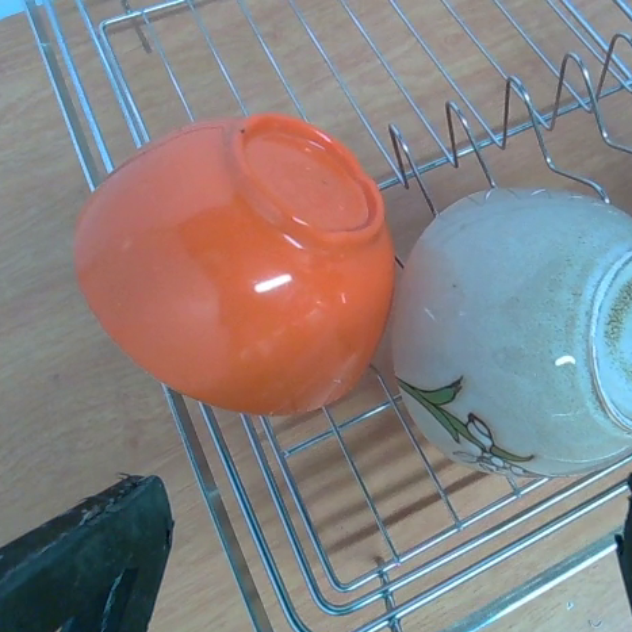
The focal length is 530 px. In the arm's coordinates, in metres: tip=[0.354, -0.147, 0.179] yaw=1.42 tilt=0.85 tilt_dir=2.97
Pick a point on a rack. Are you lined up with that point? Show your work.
Rack: pixel (559, 84)
Going straight down, the gripper lands at: (384, 530)
Error right in the image ≈ 0.110 m
Error up in the image ≈ 0.276 m
Image right, in the arm's axes = (cos(yaw), sin(yaw)) = (cos(1.42), sin(1.42)) = (0.150, 0.989)
Image up, in the arm's axes = (-sin(yaw), cos(yaw)) = (-0.989, 0.150)
Move = error right * image right + error up * image up = 0.110 * (0.150, 0.989) + 0.276 * (-0.989, 0.150) = (-0.256, 0.150) m
Target = tip + move = (0.354, -0.147) + (-0.256, 0.150) = (0.098, 0.003) m
Distance to move = sqrt((-0.256)^2 + 0.150^2) = 0.297 m
Lined up (within 0.02 m)? 0.297 >= 0.02, so no
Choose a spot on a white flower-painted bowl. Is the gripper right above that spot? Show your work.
White flower-painted bowl: pixel (547, 328)
Going straight down, the gripper lands at: (384, 530)
Error right in the image ≈ 0.045 m
Error up in the image ≈ 0.053 m
Image right, in the arm's axes = (cos(yaw), sin(yaw)) = (cos(1.42), sin(1.42)) = (0.150, 0.989)
Image up, in the arm's axes = (-sin(yaw), cos(yaw)) = (-0.989, 0.150)
Move = error right * image right + error up * image up = 0.045 * (0.150, 0.989) + 0.053 * (-0.989, 0.150) = (-0.046, 0.052) m
Target = tip + move = (0.354, -0.147) + (-0.046, 0.052) = (0.308, -0.095) m
Distance to move = sqrt((-0.046)^2 + 0.052^2) = 0.069 m
Lined up (within 0.02 m)? 0.069 >= 0.02, so no
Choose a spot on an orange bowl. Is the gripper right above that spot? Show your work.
Orange bowl: pixel (210, 202)
Going straight down, the gripper lands at: (384, 530)
Error right in the image ≈ -0.056 m
Error up in the image ≈ 0.089 m
Image right, in the arm's axes = (cos(yaw), sin(yaw)) = (cos(1.42), sin(1.42)) = (0.150, 0.989)
Image up, in the arm's axes = (-sin(yaw), cos(yaw)) = (-0.989, 0.150)
Move = error right * image right + error up * image up = -0.056 * (0.150, 0.989) + 0.089 * (-0.989, 0.150) = (-0.096, -0.042) m
Target = tip + move = (0.354, -0.147) + (-0.096, -0.042) = (0.258, -0.189) m
Distance to move = sqrt((-0.096)^2 + (-0.042)^2) = 0.105 m
Lined up (within 0.02 m)? 0.105 >= 0.02, so no
